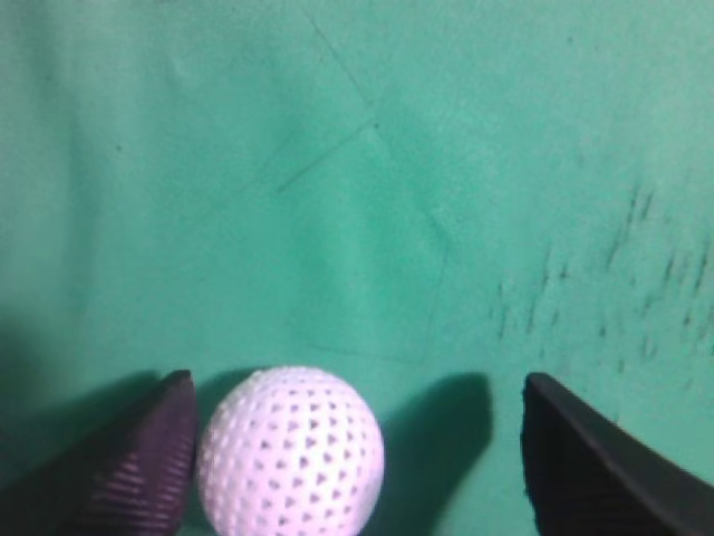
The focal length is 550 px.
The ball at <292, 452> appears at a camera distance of 11 centimeters.
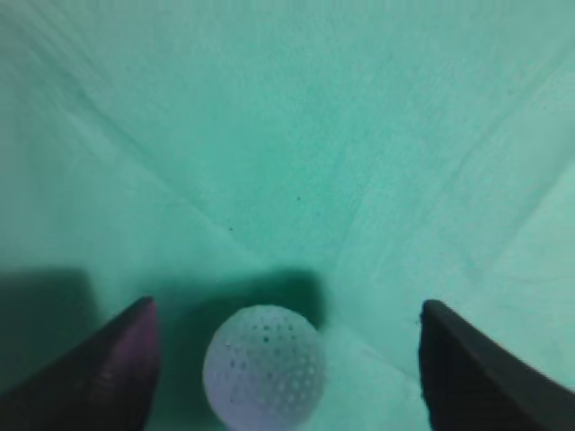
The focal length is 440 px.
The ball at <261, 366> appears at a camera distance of 14 centimeters.
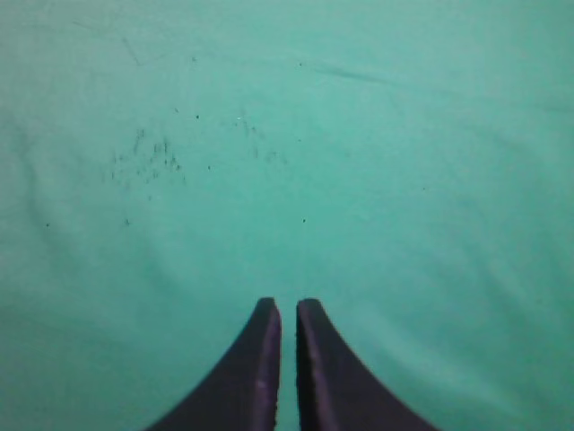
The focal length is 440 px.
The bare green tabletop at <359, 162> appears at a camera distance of 32 centimeters.
